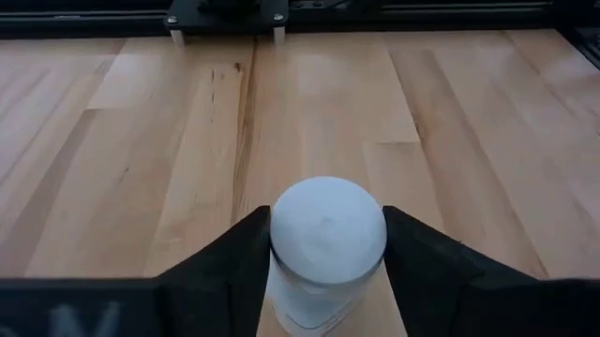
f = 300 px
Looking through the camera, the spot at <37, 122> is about 25.2 cm away.
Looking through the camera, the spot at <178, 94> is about 27.6 cm away.
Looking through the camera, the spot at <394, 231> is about 9.2 cm away.
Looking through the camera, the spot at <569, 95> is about 27.7 cm away.
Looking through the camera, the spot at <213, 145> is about 23.6 cm away.
